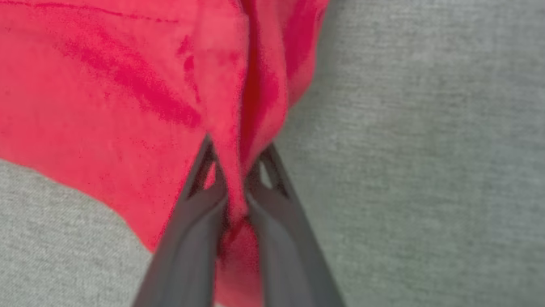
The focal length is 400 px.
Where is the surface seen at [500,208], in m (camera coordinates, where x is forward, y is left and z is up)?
(0.121, -0.065, -0.015)

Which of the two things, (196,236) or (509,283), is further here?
(509,283)

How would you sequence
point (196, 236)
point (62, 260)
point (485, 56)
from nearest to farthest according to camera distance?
point (196, 236)
point (485, 56)
point (62, 260)

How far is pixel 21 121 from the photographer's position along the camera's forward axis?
0.139m

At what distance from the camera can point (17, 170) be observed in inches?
5.79

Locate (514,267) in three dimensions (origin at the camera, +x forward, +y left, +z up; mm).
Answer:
(123, -69, -33)

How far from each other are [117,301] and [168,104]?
7.8 cm

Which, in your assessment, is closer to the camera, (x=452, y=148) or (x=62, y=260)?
(x=452, y=148)

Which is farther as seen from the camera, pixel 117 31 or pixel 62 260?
pixel 62 260

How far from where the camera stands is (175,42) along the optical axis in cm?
11.8

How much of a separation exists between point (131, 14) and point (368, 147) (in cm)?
8.7

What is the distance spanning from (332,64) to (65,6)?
3.66 inches

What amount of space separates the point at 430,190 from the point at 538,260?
0.114 ft

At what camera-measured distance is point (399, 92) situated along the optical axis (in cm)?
12.2

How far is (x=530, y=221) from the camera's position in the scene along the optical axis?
12.0 centimetres

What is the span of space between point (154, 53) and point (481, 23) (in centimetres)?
9.8

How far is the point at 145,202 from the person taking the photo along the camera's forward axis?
136 mm

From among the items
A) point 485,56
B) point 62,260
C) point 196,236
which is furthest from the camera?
point 62,260

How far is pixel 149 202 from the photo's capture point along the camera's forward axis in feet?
0.443

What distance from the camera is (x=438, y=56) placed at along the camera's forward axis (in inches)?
4.69

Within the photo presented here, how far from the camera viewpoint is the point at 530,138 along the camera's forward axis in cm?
11.8

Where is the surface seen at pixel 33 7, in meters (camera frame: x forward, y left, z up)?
(0.128, 0.085, 0.052)

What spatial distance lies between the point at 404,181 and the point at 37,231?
136mm
